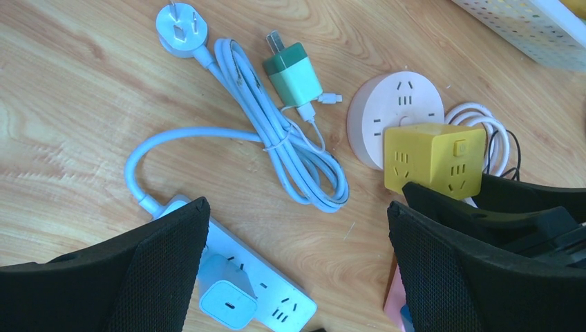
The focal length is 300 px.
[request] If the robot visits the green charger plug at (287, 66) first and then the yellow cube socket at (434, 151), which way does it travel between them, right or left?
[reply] right
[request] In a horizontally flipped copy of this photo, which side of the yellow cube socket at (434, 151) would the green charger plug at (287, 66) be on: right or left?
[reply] right
